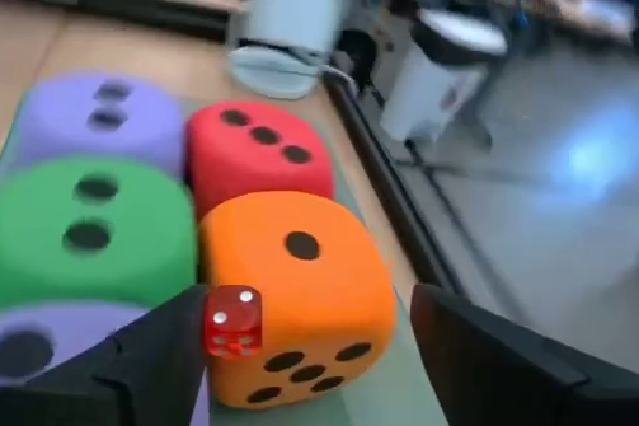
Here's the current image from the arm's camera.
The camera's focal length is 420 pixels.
1. What vertical offset, in the gripper frame, lies between the purple die at pixel 94,115 and the gripper's approach axis?
(A) up: 4 centimeters
(B) down: 4 centimeters
(A) up: 4 centimeters
2. How should I move, left or right, to get my gripper in line with the tiny red translucent die at pixel 233,317?
(A) right
(B) left
(B) left
3. how much to nudge the hand left or right for the purple die at pixel 94,115
(A) right: 10 centimeters
(B) left: 10 centimeters
(B) left: 10 centimeters
4. How far in the gripper's pointing direction does the purple die at pixel 94,115 lie beyond the fingertips?
(A) 17 centimeters
(B) 25 centimeters
(C) 11 centimeters
(D) 8 centimeters
(C) 11 centimeters
5. Would a 4 centimeters advance of the TCP along its approach vector fall short of the orange die at pixel 289,247?
(A) Yes
(B) No
(A) Yes
6. The tiny red translucent die at pixel 233,317 is how far from the camera?
(A) 19 centimeters
(B) 10 centimeters
(B) 10 centimeters
